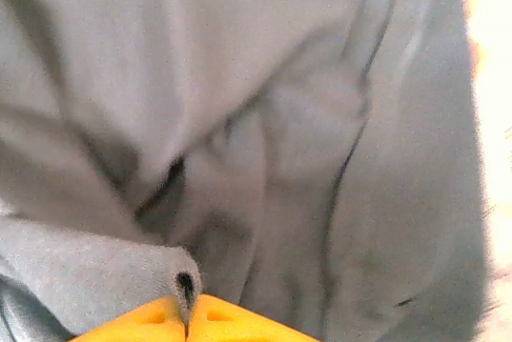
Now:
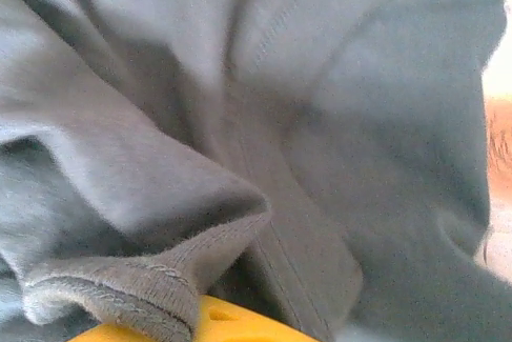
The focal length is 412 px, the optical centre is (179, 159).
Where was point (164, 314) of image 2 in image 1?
moved
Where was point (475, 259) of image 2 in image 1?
out of view
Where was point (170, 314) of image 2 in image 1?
moved
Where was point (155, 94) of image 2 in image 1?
[300, 310]
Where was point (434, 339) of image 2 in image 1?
out of view
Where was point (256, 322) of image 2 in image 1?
on the gripper
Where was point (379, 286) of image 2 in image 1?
out of view
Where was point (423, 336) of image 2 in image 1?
out of view
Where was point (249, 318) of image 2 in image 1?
on the gripper
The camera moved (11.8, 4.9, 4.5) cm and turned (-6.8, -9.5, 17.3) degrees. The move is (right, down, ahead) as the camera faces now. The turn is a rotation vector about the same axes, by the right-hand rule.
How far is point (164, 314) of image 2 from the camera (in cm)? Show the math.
In image 1: it moved, so can't triangulate
Estimated depth ≈ 7.3 cm
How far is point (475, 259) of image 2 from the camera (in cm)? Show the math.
In image 1: out of view, so can't triangulate
Estimated depth ≈ 14.0 cm
